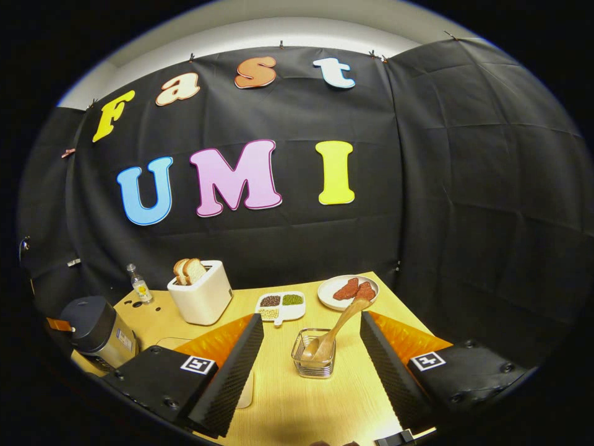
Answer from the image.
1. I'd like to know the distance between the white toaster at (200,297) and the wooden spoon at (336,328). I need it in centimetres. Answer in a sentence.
The direct distance between the white toaster at (200,297) and the wooden spoon at (336,328) works out to 38 cm.
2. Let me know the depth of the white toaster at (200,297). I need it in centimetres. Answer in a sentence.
The range from the camera to the white toaster at (200,297) is 46 cm.
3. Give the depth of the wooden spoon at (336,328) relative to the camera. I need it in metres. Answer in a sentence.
The camera is separated from the wooden spoon at (336,328) by 0.30 m.
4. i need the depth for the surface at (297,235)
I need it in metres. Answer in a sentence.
Seen from the camera, the surface at (297,235) lies at a depth of 0.82 m.
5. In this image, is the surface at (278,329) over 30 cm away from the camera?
Yes.
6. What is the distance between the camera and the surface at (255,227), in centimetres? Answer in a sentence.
Measured from the camera, the surface at (255,227) is 78 cm away.
